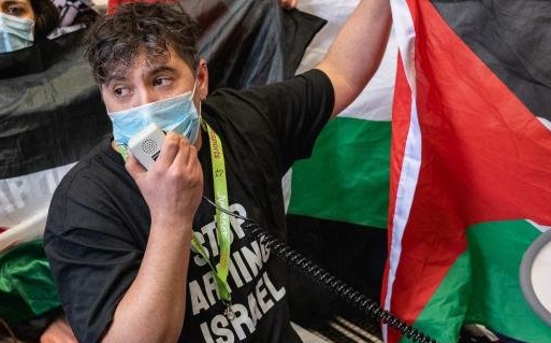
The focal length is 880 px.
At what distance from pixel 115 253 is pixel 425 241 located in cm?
71

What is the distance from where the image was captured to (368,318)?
7.98 feet

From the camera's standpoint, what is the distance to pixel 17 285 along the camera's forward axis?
6.23 ft

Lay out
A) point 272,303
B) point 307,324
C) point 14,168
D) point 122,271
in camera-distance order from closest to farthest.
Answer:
point 122,271
point 272,303
point 14,168
point 307,324

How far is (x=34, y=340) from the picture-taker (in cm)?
197

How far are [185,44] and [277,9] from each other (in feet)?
1.81

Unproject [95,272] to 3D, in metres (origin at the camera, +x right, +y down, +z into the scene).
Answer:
(-0.26, 0.14, 1.26)

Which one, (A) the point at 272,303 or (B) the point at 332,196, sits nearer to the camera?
(A) the point at 272,303

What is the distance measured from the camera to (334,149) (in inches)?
79.5

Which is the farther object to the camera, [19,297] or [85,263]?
[19,297]

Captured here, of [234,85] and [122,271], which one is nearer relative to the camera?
[122,271]

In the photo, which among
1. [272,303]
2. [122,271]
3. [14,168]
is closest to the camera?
[122,271]

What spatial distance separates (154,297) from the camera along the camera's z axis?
46.3 inches

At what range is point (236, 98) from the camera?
5.11 ft

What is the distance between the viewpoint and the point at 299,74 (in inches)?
68.2

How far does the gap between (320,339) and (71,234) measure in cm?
115

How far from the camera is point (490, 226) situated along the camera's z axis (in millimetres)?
1713

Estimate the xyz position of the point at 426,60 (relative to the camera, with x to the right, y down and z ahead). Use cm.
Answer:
(28, -21, 165)

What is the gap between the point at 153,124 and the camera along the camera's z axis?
126 centimetres

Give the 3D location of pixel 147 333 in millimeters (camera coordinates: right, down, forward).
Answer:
(-172, 216, 1190)

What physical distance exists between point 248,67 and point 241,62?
0.06 ft

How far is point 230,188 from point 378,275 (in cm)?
91

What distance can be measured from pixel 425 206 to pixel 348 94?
263mm
